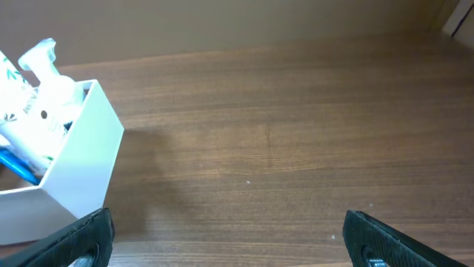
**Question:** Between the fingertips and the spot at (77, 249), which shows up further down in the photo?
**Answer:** The spot at (77, 249).

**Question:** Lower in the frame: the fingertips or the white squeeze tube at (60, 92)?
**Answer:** The fingertips.

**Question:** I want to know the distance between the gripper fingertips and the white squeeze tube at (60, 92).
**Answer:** About 30.3 centimetres.

